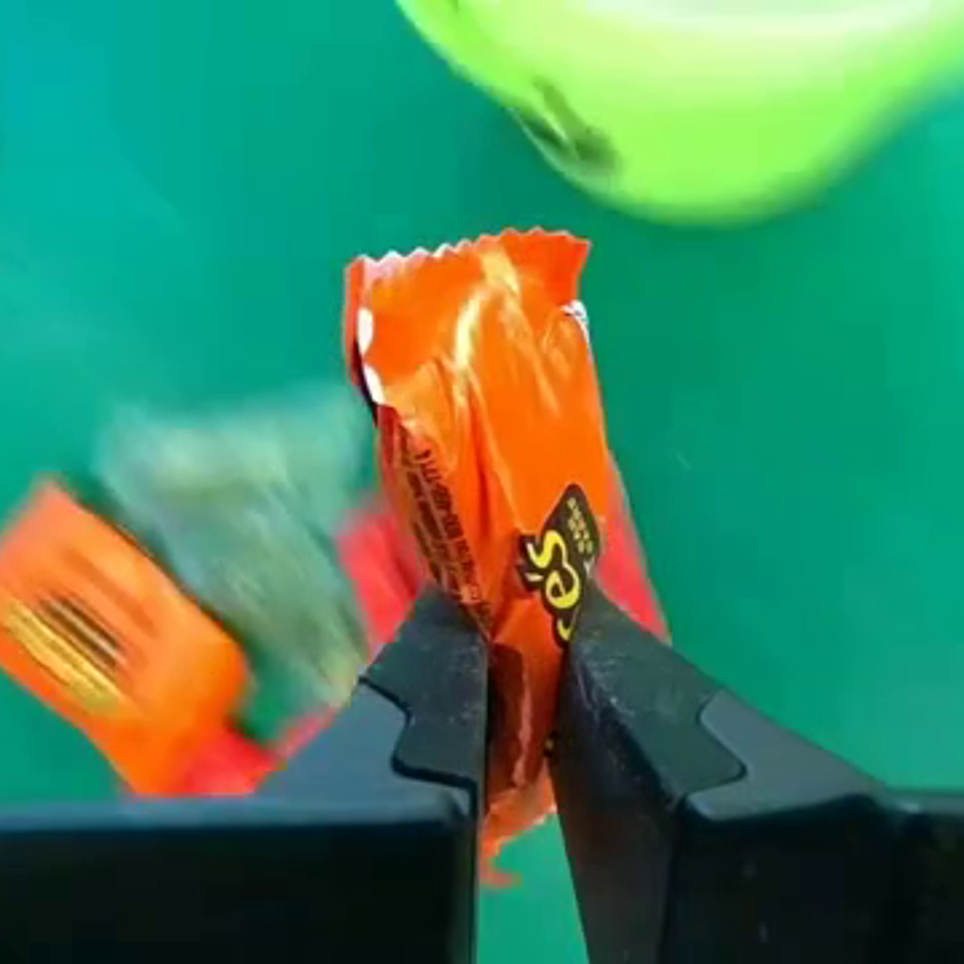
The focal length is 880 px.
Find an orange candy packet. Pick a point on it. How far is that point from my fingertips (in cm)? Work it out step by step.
Where the fingertips would meet: at (535, 623), depth ≈ 10.9 cm
Orange candy packet: at (467, 322), depth ≈ 8.9 cm
Ahead = object depth - fingertip depth = 8.9 - 10.9 = -2.0 cm
Right of the fingertips ≈ -0.9 cm
Down from the fingertips ≈ -3.4 cm
Distance = √(ahead² + right² + down²) = √((-2.0)² + (-0.9)² + (-3.4)²) = 4.0 cm
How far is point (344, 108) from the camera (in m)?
0.254
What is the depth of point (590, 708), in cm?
7.8
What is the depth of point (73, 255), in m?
0.265
